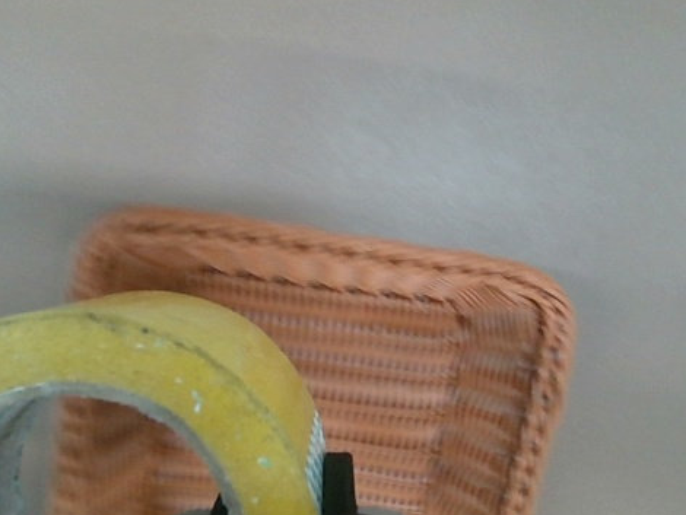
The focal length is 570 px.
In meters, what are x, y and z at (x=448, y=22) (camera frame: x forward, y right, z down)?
(0.317, 0.058, -0.129)

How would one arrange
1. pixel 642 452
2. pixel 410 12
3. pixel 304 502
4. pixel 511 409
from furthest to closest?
1. pixel 642 452
2. pixel 410 12
3. pixel 511 409
4. pixel 304 502

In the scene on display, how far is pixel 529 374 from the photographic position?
286mm

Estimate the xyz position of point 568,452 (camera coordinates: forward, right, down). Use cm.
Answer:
(34.9, 14.0, 12.2)

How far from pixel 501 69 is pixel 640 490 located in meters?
0.275

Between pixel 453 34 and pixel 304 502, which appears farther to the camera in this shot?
pixel 453 34

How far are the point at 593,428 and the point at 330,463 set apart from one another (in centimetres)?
26.0

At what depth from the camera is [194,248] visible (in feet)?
0.940

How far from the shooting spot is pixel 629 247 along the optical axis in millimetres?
336

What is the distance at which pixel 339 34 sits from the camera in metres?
0.314

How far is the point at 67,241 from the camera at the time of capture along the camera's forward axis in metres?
0.319

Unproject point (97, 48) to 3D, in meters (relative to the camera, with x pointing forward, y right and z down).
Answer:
(0.308, -0.134, -0.114)

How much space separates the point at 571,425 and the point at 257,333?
0.263m

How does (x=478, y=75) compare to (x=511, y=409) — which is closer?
(x=511, y=409)

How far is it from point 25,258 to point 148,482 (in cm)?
15.0

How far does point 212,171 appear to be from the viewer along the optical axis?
31.8 cm

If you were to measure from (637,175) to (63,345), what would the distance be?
325 millimetres

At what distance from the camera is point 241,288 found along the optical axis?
32.2 centimetres

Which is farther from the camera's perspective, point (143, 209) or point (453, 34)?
point (453, 34)

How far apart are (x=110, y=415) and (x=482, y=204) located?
23.6cm

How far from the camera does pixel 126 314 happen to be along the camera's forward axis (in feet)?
0.376

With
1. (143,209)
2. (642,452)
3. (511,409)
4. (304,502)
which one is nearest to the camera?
(304,502)

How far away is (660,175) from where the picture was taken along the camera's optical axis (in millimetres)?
332
